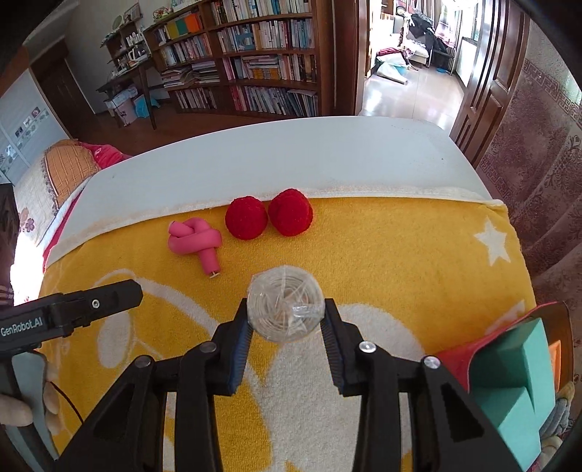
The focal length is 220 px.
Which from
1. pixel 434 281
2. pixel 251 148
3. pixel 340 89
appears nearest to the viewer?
pixel 434 281

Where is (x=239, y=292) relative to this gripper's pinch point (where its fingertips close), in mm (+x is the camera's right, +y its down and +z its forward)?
(-42, 2, 59)

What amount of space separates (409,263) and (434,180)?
13.7cm

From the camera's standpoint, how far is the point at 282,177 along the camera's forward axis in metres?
0.26

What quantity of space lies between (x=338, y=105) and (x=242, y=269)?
1580 millimetres

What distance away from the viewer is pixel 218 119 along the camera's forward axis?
5.213ft

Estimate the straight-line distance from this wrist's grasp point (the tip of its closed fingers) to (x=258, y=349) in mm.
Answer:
60

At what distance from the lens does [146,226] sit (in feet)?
0.79

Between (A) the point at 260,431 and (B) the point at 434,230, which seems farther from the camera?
(B) the point at 434,230

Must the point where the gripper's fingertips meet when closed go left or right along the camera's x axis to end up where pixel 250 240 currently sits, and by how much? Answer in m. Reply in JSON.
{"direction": "left", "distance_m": 0.036}

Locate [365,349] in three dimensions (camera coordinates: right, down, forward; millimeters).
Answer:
(29, 38, 73)

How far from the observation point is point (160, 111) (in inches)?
77.31

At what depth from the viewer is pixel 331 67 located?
1031 millimetres

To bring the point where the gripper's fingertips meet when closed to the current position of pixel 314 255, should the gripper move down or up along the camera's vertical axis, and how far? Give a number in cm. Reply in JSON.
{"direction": "up", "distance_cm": 3.0}

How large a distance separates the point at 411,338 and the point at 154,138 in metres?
2.27

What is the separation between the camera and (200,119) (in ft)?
5.38

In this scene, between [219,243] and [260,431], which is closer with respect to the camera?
[260,431]

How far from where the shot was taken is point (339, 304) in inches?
6.82

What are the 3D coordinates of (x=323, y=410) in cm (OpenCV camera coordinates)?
(2.8, 12.1, 13.3)

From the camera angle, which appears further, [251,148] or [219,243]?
[251,148]

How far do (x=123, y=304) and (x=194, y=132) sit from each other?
185.1cm

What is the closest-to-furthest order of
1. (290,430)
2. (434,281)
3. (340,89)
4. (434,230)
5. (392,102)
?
(290,430), (434,281), (434,230), (340,89), (392,102)

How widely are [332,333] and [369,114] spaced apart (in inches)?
74.93

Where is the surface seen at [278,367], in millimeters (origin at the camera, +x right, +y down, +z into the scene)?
(-7, 92, 154)

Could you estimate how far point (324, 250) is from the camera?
198mm

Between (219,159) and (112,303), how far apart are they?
0.25 meters

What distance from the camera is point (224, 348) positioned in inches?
3.03
